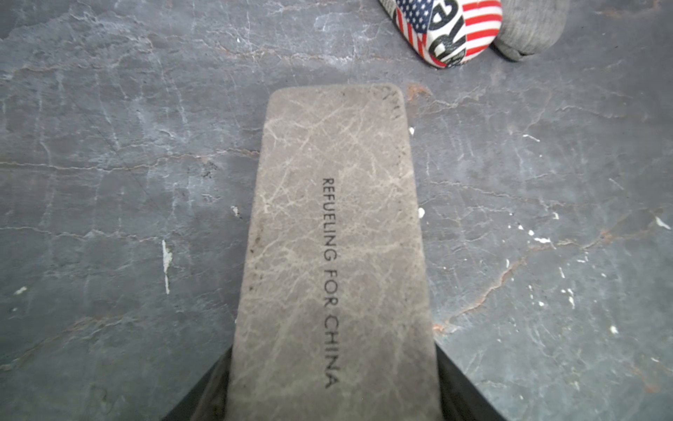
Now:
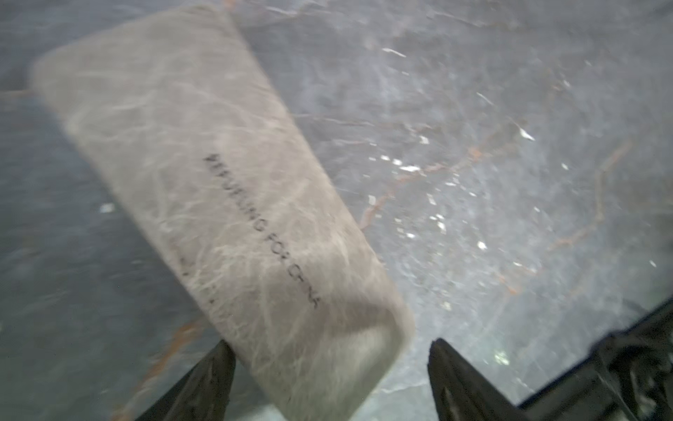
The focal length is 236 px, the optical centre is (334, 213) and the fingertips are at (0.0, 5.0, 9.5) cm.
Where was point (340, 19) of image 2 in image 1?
[488, 110]
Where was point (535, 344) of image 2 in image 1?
out of view
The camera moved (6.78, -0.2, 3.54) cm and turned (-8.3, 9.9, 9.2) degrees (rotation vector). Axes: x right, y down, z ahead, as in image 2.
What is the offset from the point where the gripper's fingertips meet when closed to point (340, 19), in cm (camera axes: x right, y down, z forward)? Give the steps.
Match in image 1: (488, 110)
Lens distortion: small
With the camera's turn undone = (488, 110) rotated by (8.3, -9.9, -9.2) degrees = (425, 57)
Parallax in x = 425 - 340 = 85 px
Pixels from centre = 425 - 334 = 91 px
Depth = (focal length · move right - pixels from centre · move ahead) / parallax = (236 · 6.78 - 91 · 3.54) / 85 = (1600.08 - 322.14) / 85 = 1277.94 / 85 = 15.0 cm
Right of the camera ≈ 0.4 cm
Down from the camera ≈ -11.5 cm
From the fingertips = (right, down, depth) - fingertips = (0.4, -11.5, 15.0) - (0.0, 5.0, 9.5) = (0.4, -16.5, 5.5) cm
Between the fingers? no
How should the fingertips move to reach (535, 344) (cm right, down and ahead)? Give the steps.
Match in image 1: out of view, so can't triangulate
Depth by eye ≈ 18.5 cm
Right of the camera ≈ 15.9 cm
Down from the camera ≈ 9.7 cm
From the fingertips = (right, down, depth) - fingertips = (15.9, 9.7, 18.5) - (0.0, 5.0, 9.5) = (15.9, 4.7, 9.0) cm
Between the fingers? no
